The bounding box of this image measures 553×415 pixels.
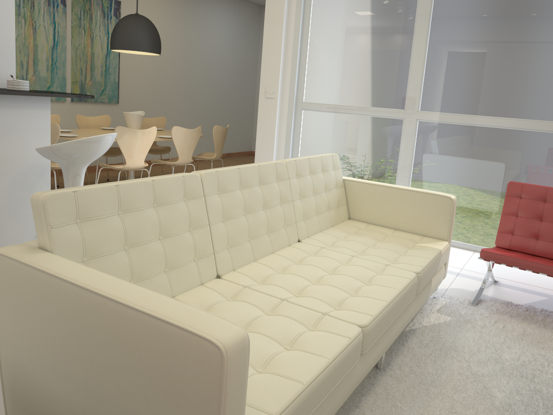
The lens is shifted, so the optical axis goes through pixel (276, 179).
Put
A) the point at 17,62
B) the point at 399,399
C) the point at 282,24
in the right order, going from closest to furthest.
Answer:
the point at 399,399, the point at 282,24, the point at 17,62

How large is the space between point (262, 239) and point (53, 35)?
5153 millimetres

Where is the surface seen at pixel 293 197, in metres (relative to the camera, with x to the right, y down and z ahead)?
(0.10, 0.11, 2.90)

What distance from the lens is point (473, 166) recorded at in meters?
4.50

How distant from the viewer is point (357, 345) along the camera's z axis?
1.80 meters

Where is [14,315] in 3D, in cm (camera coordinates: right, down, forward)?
(-83, 43, 151)

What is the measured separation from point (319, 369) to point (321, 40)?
4.22m

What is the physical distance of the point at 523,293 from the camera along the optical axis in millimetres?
3573

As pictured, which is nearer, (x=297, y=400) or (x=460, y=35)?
(x=297, y=400)

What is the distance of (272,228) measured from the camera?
8.75 feet

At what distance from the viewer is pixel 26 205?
3.01m

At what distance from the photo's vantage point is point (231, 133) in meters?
9.93

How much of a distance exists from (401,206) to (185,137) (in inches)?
117

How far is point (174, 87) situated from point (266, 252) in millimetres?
6307

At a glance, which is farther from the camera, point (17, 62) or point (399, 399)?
point (17, 62)

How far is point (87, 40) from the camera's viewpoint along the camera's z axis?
6.70m

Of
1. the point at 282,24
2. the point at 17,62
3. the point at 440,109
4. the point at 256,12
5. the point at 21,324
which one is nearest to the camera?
the point at 21,324

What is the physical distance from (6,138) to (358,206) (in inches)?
92.5

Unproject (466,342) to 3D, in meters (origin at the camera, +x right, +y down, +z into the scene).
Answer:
(1.08, 0.93, 2.71)

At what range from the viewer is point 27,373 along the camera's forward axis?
1506 millimetres

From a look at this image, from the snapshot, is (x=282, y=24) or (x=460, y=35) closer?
(x=460, y=35)

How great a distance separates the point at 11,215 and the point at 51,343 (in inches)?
71.3

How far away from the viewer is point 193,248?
2.11 meters
